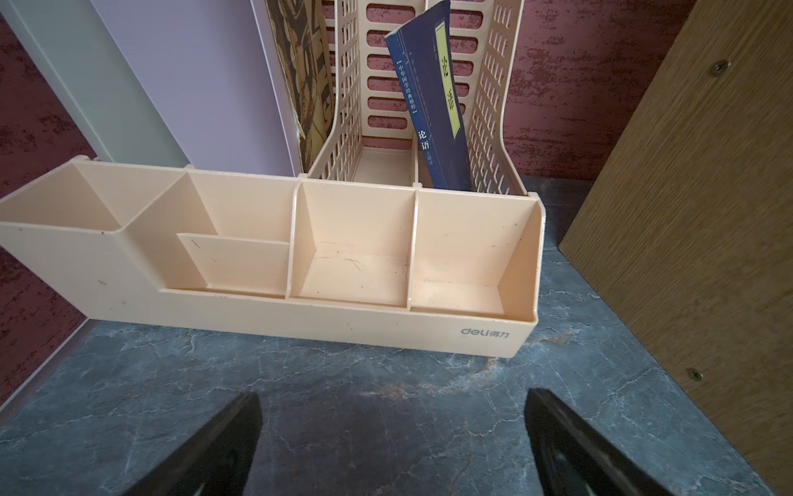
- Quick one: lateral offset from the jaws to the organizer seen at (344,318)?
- left: 3.3 centimetres
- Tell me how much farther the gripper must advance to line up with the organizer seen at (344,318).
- 8.2 centimetres
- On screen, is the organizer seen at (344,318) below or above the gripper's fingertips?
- above
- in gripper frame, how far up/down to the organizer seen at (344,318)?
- down: 3.6 centimetres
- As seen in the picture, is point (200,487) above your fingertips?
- no
